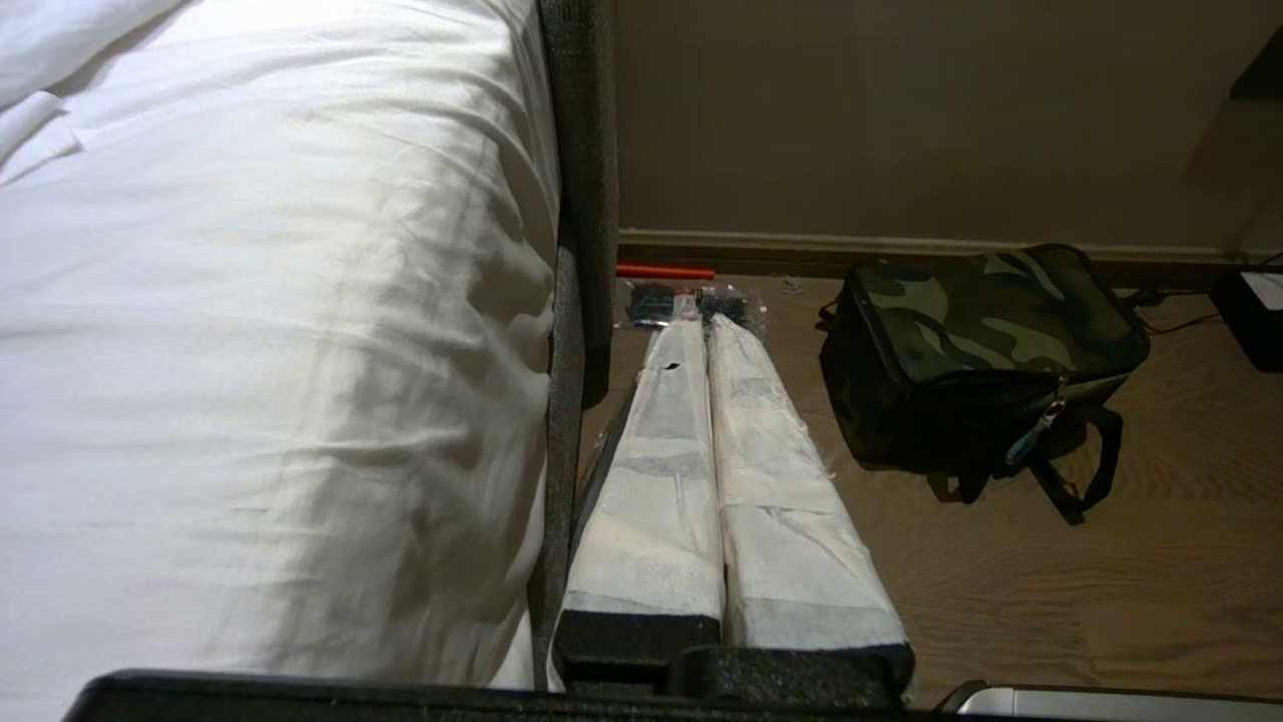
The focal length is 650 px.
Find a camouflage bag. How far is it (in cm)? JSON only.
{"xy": [986, 344], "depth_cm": 71.9}
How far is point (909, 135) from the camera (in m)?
0.831
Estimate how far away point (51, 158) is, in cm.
26.2
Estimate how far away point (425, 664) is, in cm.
24.9
